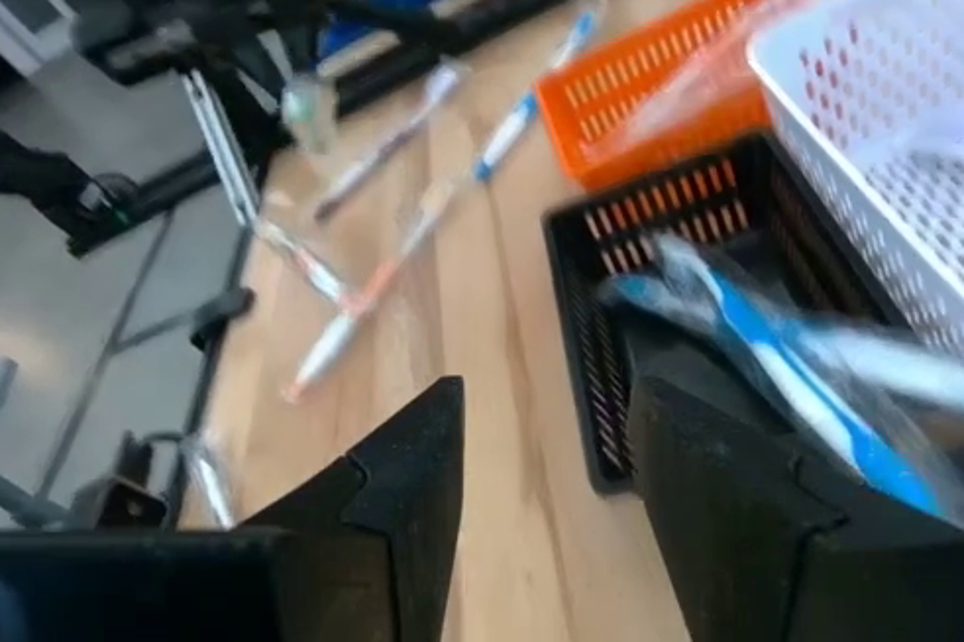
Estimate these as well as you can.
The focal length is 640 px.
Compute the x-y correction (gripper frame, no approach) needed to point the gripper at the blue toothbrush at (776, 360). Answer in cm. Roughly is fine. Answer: The sideways and vertical offset from the gripper's axis to the blue toothbrush at (776, 360) is 9 cm to the right and 4 cm down.
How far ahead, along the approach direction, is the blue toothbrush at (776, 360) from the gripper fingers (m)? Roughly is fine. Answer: For the fingertips to be even with the blue toothbrush at (776, 360), the arm must advance 0.09 m.
